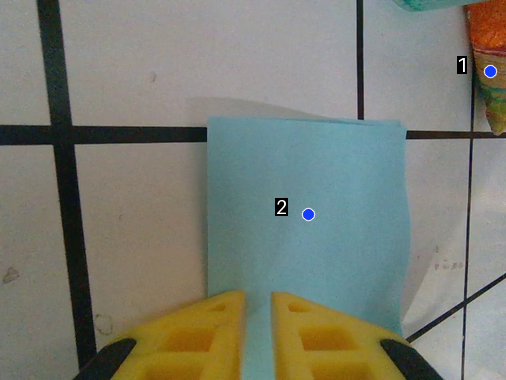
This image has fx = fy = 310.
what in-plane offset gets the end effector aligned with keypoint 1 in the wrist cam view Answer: Right by 12.2 centimetres and up by 5.7 centimetres.
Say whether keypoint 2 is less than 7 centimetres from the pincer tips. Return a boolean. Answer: True
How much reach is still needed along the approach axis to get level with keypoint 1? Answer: Approx. 10.3 centimetres.
